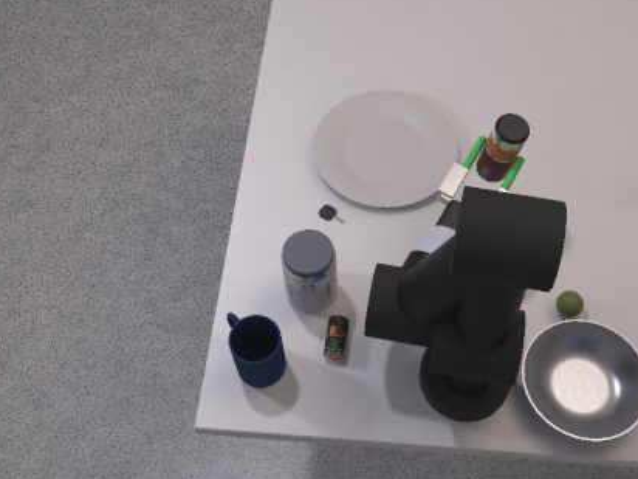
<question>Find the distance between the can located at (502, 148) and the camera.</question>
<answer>Approx. 118.3 cm.</answer>
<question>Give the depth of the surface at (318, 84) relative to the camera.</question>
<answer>Approx. 153.0 cm.</answer>
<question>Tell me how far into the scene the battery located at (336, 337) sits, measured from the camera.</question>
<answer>Approx. 122.6 cm.</answer>
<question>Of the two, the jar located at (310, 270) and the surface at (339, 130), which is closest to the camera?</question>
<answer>The jar located at (310, 270).</answer>
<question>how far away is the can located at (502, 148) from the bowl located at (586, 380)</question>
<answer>Approx. 37.9 cm.</answer>
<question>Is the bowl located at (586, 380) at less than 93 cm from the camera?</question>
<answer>No.</answer>
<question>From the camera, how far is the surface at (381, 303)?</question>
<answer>Approx. 108.1 cm.</answer>
